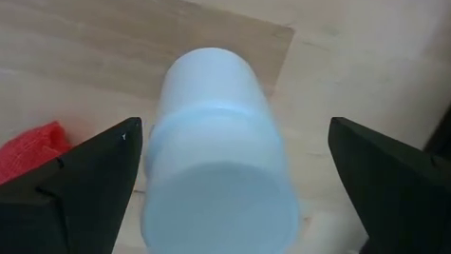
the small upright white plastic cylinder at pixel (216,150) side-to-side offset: Left: 1.0 cm.
